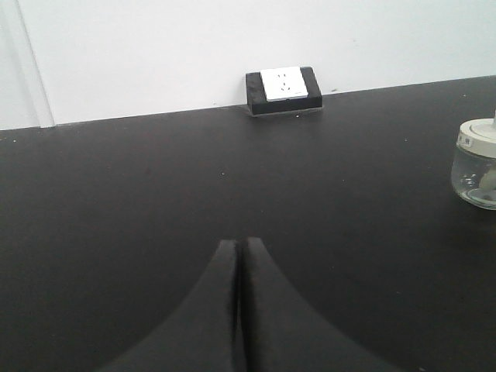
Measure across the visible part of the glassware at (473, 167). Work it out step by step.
True size: about 9.1 cm
Opposite edges: (473, 119), (473, 204)
Size in pixels = 204 - 119 = 85 px
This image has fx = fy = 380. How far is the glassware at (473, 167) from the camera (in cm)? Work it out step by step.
Distance from the camera = focal length * true size / size in pixels = 380 * 9.1 / 85 = 40.7 cm
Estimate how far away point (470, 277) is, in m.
0.33
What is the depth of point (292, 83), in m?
0.80
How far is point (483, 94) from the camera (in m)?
0.78
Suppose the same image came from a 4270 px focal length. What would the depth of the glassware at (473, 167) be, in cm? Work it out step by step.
Distance from the camera = focal length * true size / size in pixels = 4270 * 9.1 / 85 = 457.1 cm
